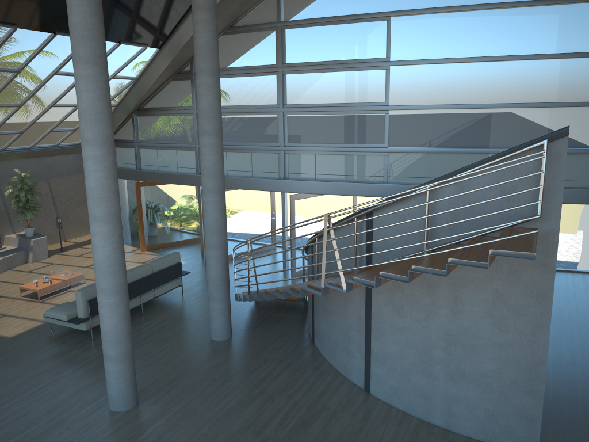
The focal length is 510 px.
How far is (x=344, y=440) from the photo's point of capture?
6047 mm

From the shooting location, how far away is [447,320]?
19.5 feet

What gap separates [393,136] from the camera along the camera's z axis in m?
10.9

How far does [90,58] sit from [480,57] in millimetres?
7386

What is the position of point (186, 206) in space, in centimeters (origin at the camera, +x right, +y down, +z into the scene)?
(-317, -41, 1501)

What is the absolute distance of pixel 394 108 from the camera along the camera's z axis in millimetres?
10686

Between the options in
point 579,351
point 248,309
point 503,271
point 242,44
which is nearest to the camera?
point 503,271

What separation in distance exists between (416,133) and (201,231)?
20.3ft

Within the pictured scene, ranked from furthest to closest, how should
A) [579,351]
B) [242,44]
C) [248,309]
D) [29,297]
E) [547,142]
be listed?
[242,44] > [29,297] > [248,309] > [579,351] > [547,142]

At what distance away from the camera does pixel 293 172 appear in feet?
39.2

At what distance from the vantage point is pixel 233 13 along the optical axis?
11444 millimetres

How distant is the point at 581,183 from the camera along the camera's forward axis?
996 centimetres

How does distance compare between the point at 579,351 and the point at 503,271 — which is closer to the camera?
the point at 503,271

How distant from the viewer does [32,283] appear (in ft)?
36.5

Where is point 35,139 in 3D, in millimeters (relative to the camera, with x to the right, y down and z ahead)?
(-6523, -2049, 12840)

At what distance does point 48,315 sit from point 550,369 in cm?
816

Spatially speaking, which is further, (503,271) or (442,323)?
(442,323)

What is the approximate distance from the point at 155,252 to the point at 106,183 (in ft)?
28.0

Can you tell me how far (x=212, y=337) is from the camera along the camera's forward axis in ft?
28.8

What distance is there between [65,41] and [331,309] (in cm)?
681

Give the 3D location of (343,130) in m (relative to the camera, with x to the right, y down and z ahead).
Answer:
(1.07, -2.00, 11.26)

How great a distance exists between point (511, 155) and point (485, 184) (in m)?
0.43

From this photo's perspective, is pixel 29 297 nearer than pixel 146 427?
No
